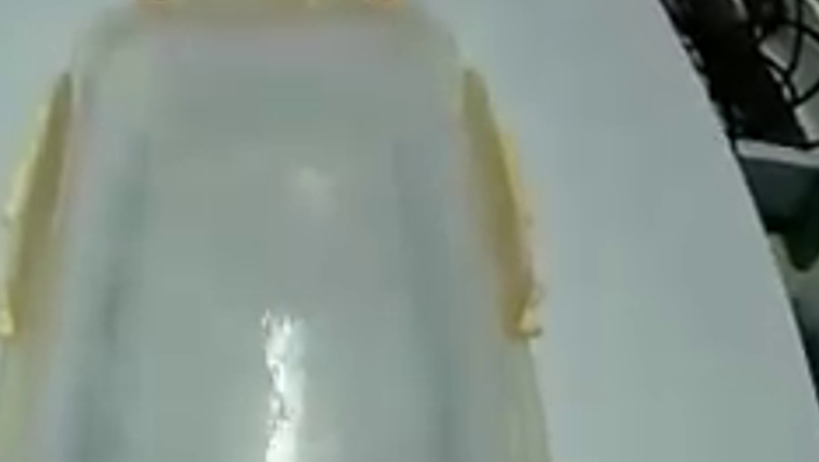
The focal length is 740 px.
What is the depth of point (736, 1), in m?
0.474
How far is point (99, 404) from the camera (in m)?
0.194
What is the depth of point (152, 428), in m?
0.191
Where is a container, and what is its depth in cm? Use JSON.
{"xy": [271, 435], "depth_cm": 19.1}
